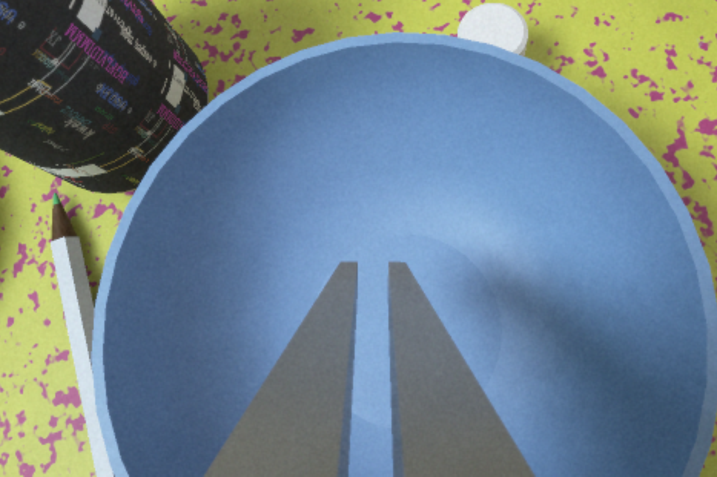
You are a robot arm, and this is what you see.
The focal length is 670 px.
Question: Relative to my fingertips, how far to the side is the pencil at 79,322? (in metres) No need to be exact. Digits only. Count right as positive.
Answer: -0.10

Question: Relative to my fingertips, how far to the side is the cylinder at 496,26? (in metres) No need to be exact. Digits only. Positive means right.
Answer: +0.04

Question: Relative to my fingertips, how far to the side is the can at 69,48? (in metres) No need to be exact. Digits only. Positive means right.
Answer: -0.07

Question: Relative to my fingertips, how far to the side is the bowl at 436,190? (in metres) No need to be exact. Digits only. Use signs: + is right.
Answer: +0.02

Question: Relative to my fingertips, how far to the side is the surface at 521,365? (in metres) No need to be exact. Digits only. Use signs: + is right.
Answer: +0.04

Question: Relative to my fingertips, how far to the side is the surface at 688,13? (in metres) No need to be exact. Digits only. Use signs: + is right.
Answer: +0.11

